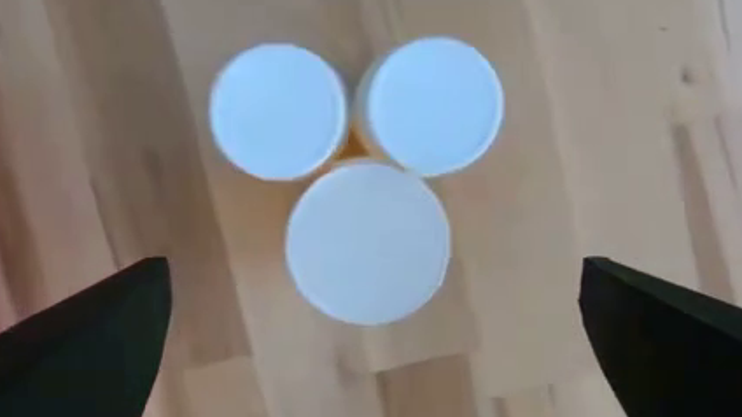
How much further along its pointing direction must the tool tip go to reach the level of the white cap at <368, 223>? Close to 4.4 centimeters.
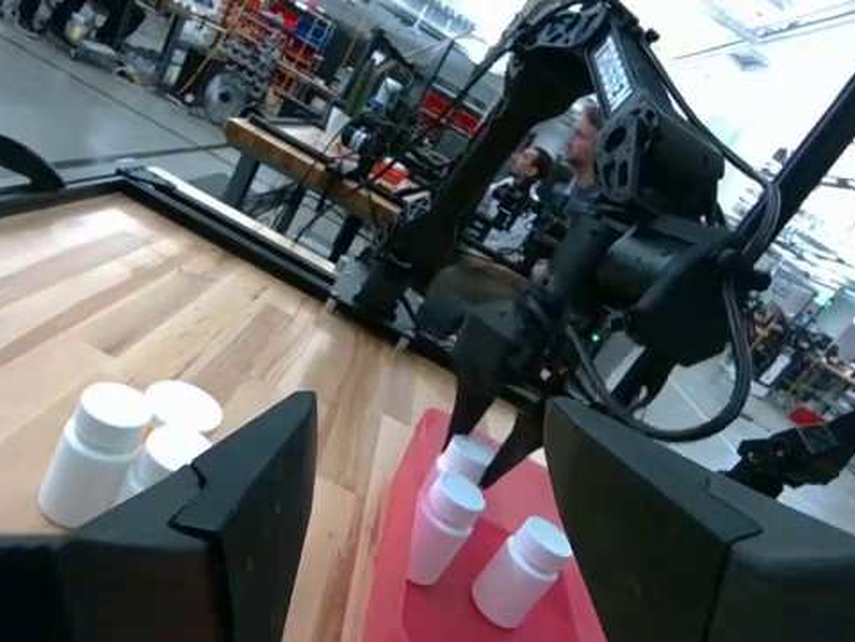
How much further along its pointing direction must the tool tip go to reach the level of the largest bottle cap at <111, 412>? Close to 15.6 centimeters.
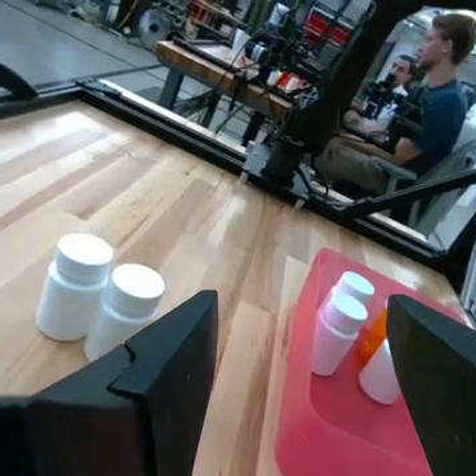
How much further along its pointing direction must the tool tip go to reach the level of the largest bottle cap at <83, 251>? Close to 17.0 centimeters.
